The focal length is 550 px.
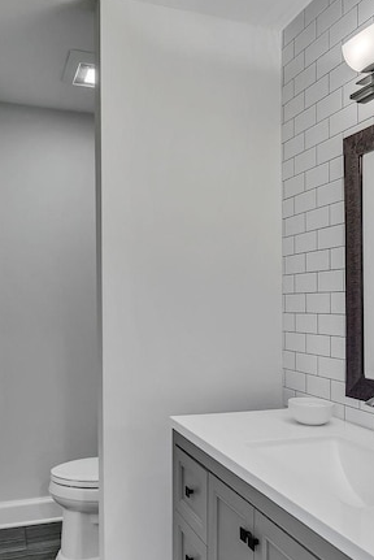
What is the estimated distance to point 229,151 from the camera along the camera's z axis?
2306 mm

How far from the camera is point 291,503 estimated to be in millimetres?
1145

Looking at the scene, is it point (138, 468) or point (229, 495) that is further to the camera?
point (138, 468)

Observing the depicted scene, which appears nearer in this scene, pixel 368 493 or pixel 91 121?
pixel 368 493

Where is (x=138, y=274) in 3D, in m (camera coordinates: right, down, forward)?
(-0.19, -0.02, 2.13)

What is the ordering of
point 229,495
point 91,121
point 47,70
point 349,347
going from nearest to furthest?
point 229,495 → point 349,347 → point 47,70 → point 91,121

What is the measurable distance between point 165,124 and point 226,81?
1.14ft

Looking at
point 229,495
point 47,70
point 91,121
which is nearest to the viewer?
point 229,495

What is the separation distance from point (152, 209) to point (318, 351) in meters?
0.84

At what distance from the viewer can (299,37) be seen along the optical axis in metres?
2.28

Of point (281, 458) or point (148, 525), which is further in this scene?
point (148, 525)

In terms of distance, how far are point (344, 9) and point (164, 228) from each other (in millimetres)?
1003

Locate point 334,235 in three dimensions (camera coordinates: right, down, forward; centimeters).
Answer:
(53, -16, 203)

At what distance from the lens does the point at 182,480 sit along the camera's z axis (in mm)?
1835

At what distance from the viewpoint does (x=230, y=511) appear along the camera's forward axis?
4.85 ft

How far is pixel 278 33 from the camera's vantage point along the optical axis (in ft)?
7.96

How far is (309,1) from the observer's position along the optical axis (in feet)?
7.22

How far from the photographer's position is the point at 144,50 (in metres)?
2.17

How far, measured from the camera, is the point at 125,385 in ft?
6.86

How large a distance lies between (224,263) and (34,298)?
1.49 m

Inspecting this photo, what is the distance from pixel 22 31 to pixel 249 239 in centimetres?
134

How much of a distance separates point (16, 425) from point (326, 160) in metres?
2.30

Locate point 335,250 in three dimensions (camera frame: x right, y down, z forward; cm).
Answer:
(53, -11, 202)
